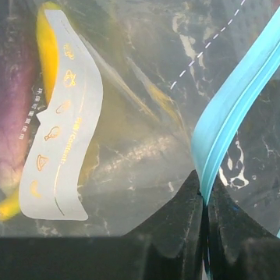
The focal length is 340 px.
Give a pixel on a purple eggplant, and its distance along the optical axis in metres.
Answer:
(1, 96), 0.315 metres

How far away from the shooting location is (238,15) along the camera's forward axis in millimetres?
380

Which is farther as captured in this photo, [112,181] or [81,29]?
[112,181]

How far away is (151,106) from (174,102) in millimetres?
26

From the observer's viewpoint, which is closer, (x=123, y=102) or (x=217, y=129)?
(x=217, y=129)

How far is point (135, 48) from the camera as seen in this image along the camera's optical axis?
0.35 m

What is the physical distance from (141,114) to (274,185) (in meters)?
0.21

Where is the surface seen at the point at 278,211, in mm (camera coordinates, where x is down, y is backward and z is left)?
(98, -433, -187)

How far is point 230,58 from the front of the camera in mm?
385

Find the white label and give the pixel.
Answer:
[61,135]

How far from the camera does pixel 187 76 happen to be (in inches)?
14.56

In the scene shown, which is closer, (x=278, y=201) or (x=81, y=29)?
(x=81, y=29)

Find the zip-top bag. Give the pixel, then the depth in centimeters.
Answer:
[135, 41], 34.8 centimeters

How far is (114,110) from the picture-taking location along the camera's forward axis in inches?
13.67

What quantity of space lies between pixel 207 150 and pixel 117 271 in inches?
3.43

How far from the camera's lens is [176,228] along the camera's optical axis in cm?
8.3

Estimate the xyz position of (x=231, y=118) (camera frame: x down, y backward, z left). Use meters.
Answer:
(-0.008, -0.114, -0.032)

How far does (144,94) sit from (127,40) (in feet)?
0.18

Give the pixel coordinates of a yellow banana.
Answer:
(48,41)

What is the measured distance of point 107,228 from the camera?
35.4cm

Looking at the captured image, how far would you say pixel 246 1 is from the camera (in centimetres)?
37.9
